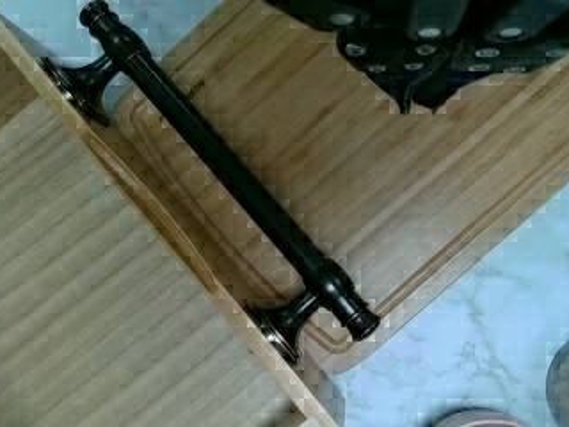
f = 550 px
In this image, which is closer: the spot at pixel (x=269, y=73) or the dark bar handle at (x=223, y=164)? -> the dark bar handle at (x=223, y=164)
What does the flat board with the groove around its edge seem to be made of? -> It seems to be made of wood, possibly bamboo.
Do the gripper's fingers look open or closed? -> Closed, or nearly so
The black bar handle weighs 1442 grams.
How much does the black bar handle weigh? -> 1442 grams
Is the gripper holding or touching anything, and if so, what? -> Nothing that can be seen
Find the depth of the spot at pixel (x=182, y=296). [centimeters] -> 43.0 cm
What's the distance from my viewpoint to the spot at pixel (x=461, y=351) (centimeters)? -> 42.0 cm
